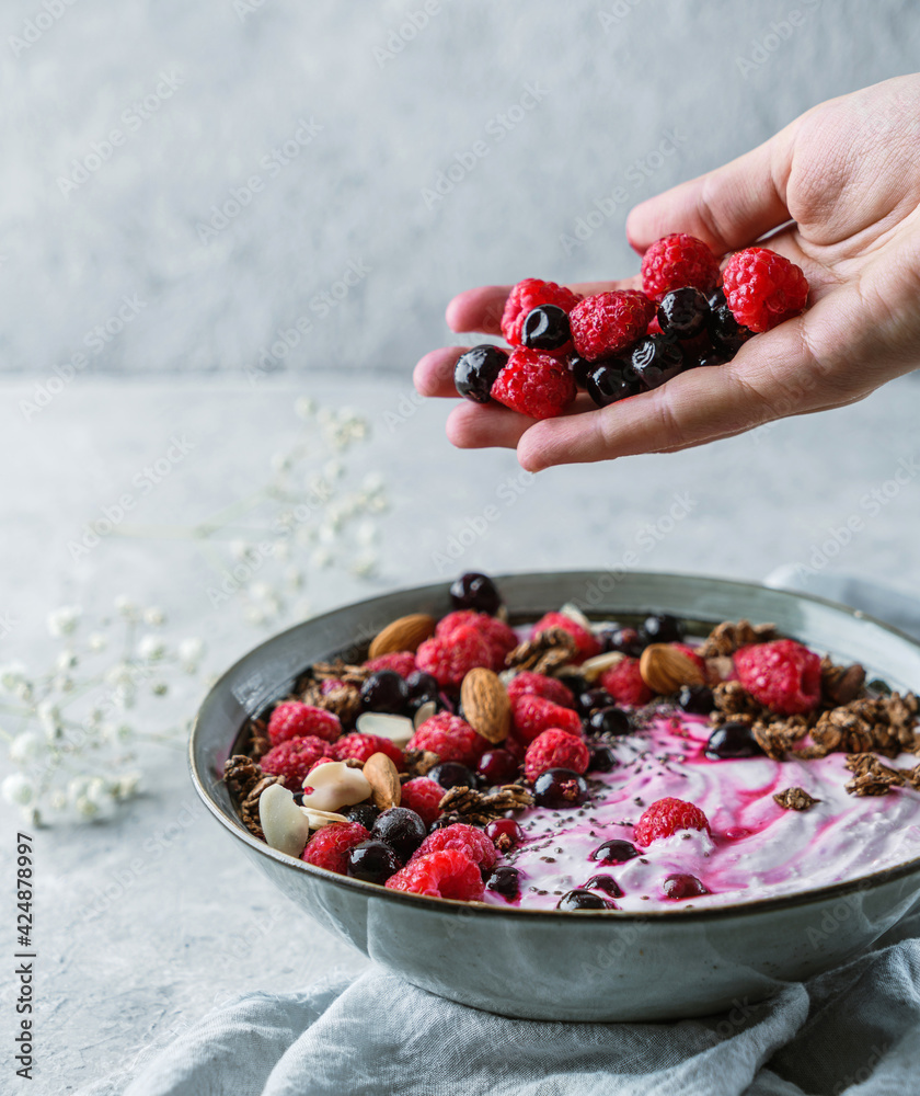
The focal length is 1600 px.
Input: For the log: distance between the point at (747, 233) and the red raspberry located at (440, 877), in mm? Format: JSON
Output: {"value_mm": 240}
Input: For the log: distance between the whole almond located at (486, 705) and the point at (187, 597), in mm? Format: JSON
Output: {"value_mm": 217}
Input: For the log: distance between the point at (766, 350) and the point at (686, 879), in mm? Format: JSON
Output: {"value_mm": 135}
